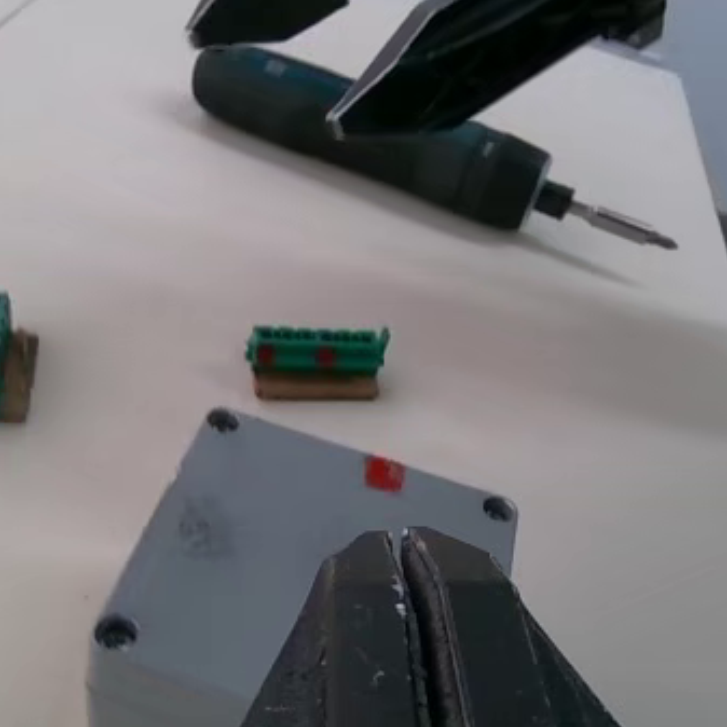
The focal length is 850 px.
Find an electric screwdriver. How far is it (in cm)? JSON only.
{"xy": [471, 169], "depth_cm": 34.7}
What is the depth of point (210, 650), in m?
0.146
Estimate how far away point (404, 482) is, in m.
0.184
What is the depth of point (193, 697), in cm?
14.4
